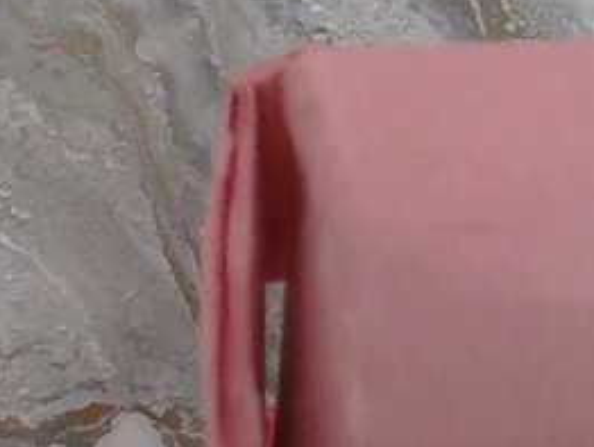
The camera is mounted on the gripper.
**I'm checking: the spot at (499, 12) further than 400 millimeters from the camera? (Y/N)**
N

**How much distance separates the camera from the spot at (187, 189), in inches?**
That's 8.1 inches.

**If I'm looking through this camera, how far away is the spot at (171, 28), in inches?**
Maybe 7.9 inches.

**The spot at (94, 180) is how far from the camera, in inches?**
Close to 7.6 inches.

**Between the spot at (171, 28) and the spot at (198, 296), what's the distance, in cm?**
Looks like 6.1 centimeters.

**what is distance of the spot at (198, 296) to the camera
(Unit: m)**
It's 0.207 meters away.

